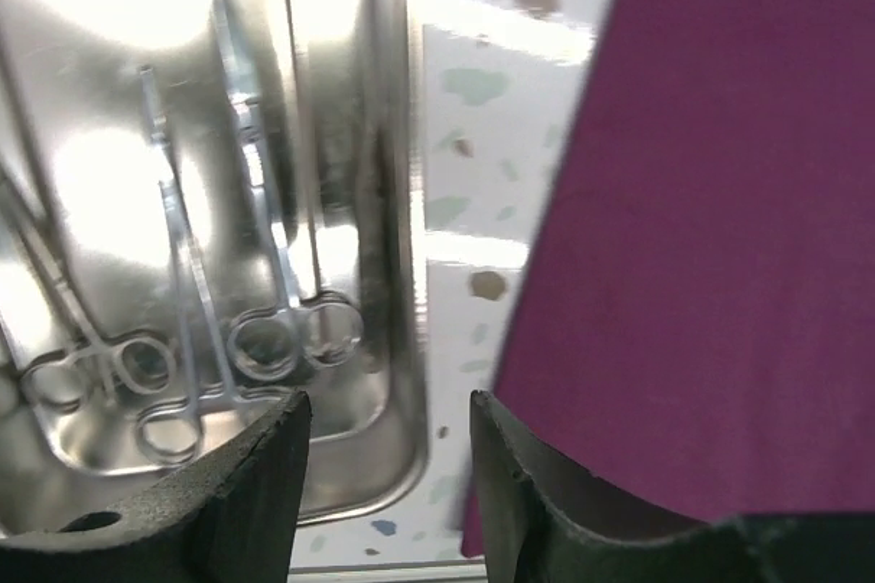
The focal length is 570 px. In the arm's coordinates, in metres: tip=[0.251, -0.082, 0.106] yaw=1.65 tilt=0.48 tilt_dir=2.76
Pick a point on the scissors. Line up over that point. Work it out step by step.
Scissors: at (318, 329)
Spot straight below the gripper: (347, 274)
Error right in the picture ≈ -0.013 m
Error up in the picture ≈ -0.024 m
Picture right, in the arm's axes = (cos(yaw), sin(yaw)) = (cos(1.65), sin(1.65)) = (-0.079, 0.997)
Picture up, in the arm's axes = (-sin(yaw), cos(yaw)) = (-0.997, -0.079)
Move = error right · picture right + error up · picture up = -0.013 · (-0.079, 0.997) + (-0.024) · (-0.997, -0.079) = (0.025, -0.011) m
New position = tip + move = (0.251, -0.082) + (0.025, -0.011) = (0.276, -0.093) m
Distance to move = √(0.025² + (-0.011)²) = 0.027 m
Lined up already (within 0.02 m)? 0.027 ≥ 0.02, so no
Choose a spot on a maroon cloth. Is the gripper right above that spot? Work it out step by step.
Maroon cloth: at (690, 354)
Spot straight below the gripper: (347, 274)
Error right in the picture ≈ 0.177 m
Error up in the picture ≈ -0.057 m
Picture right, in the arm's axes = (cos(yaw), sin(yaw)) = (cos(1.65), sin(1.65)) = (-0.079, 0.997)
Picture up, in the arm's axes = (-sin(yaw), cos(yaw)) = (-0.997, -0.079)
Move = error right · picture right + error up · picture up = 0.177 · (-0.079, 0.997) + (-0.057) · (-0.997, -0.079) = (0.043, 0.181) m
New position = tip + move = (0.251, -0.082) + (0.043, 0.181) = (0.294, 0.099) m
Distance to move = √(0.043² + 0.181²) = 0.186 m
Lined up (within 0.02 m)? 0.186 ≥ 0.02, so no
